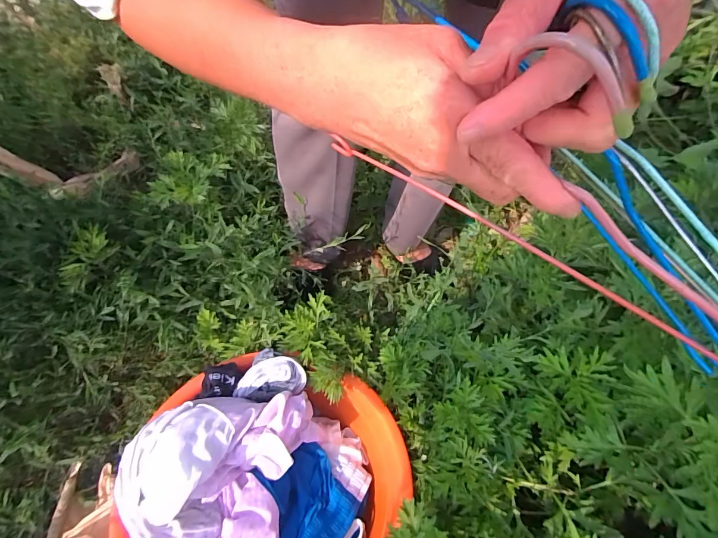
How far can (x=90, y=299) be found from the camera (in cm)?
60.9

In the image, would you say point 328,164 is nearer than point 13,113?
Yes

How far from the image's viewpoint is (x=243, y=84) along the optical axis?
0.256 meters

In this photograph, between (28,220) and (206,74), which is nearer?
(206,74)

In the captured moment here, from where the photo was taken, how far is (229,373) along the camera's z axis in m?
0.528

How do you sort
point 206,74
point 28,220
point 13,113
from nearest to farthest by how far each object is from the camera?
point 206,74 < point 28,220 < point 13,113

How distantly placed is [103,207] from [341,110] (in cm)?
56.6

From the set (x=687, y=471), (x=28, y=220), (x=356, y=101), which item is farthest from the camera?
(x=28, y=220)

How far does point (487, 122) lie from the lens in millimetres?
181

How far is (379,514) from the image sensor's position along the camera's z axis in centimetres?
51.3

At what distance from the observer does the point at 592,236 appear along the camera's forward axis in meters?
0.437

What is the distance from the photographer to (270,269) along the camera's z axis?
0.622 m

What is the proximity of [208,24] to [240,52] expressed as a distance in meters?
0.035

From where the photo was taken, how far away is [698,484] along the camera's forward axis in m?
0.386

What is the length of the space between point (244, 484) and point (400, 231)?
472 mm

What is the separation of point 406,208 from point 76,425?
0.615 m

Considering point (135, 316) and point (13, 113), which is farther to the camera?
point (13, 113)

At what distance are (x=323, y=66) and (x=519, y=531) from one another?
52.5cm

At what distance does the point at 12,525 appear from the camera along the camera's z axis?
1.490 feet

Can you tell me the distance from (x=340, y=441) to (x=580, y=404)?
1.099 feet

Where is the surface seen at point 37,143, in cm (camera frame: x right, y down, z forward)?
(-62.0, -24.1, 77.1)

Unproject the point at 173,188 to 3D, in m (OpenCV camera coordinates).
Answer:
(-0.329, -0.142, 0.704)

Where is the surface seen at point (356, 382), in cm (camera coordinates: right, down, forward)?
(-0.4, 16.6, 56.4)
